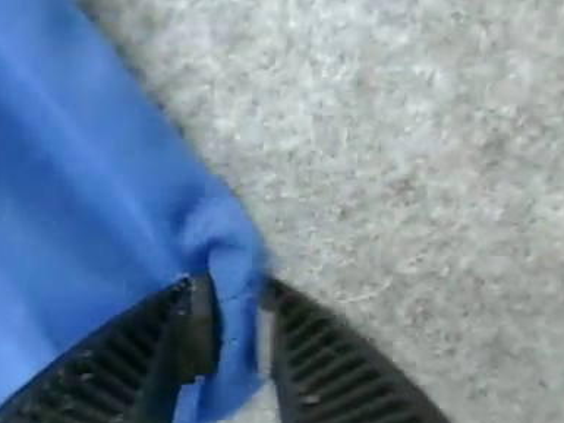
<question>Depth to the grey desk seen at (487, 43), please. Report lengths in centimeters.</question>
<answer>11.6 centimeters.</answer>
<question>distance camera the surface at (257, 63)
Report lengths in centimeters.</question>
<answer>11.4 centimeters.</answer>
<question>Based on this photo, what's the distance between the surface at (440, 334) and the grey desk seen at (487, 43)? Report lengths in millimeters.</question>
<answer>53 millimeters.</answer>
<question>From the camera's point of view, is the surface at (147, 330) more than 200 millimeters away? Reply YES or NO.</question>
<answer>NO.</answer>
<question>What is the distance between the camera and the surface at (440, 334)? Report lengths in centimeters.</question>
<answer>12.7 centimeters.</answer>
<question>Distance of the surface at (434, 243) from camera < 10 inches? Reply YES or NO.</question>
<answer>YES.</answer>
